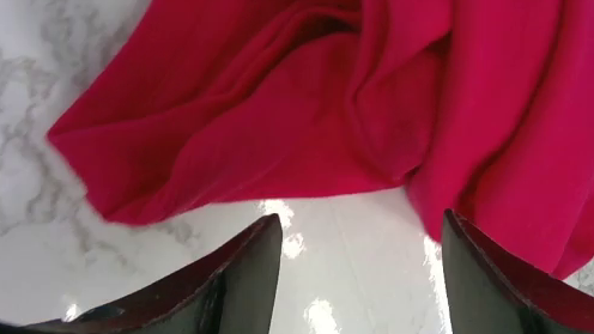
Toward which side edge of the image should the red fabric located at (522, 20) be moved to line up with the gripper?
left

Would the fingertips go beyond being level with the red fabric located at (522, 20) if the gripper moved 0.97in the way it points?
No.

